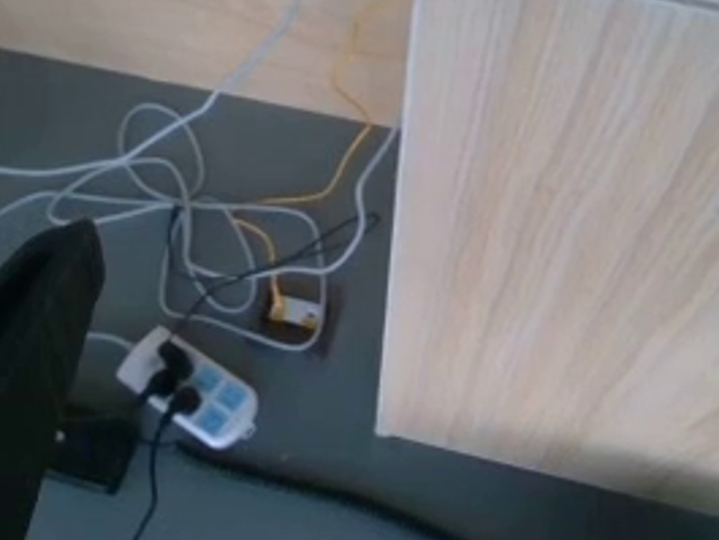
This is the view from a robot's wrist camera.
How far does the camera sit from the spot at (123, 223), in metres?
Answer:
around 1.158 m
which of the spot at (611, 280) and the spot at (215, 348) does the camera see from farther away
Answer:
the spot at (215, 348)
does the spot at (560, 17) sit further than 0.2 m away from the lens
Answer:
yes
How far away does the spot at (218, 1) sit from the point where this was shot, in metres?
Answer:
around 1.108 m
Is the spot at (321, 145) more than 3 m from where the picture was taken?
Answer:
no
